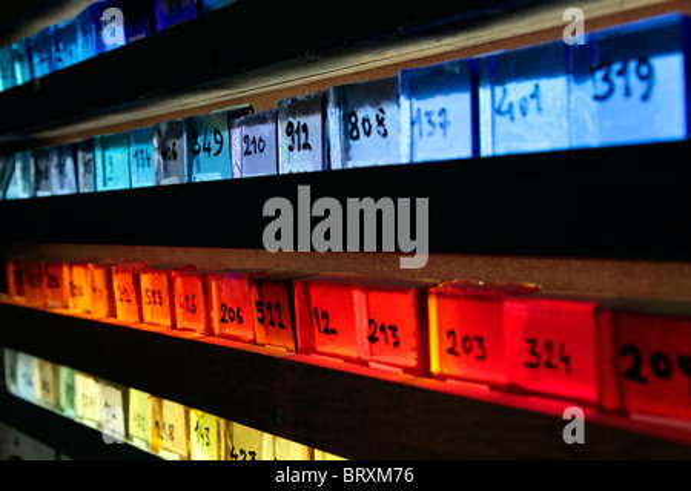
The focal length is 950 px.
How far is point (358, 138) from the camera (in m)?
0.501
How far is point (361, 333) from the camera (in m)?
0.499
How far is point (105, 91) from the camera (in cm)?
63.6
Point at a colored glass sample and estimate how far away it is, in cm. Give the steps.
Pixel: (524, 100)
Endpoints: (513, 152), (538, 45)
Size in pixels = √((538 − 513)² + (152 − 45)²) = 110 px
True size ≈ 5.0 cm
Distance from the camera = focal length × true size / size in pixels = 950 × 5.0 / 110 = 43.2 cm
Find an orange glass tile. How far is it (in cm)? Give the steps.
Pixel: (552, 346)
Endpoints: (527, 295), (584, 402)
Size in pixels = √((584 − 527)² + (402 − 295)²) = 121 px
True size ≈ 5.5 cm
Distance from the camera = focal length × true size / size in pixels = 950 × 5.5 / 121 = 43.2 cm
